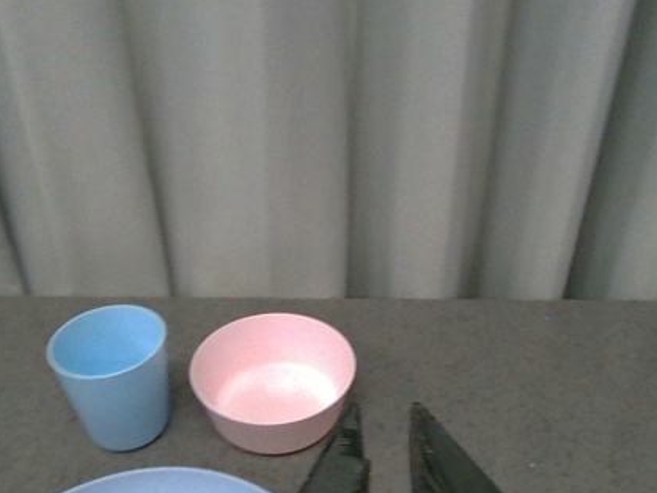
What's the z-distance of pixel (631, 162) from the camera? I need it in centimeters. 57.2 cm
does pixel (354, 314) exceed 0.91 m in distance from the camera no
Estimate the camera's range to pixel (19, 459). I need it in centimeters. 43.6 cm
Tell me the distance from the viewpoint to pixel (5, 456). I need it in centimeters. 43.9 cm
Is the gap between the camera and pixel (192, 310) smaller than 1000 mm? yes
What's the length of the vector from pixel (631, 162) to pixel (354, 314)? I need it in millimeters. 288 mm
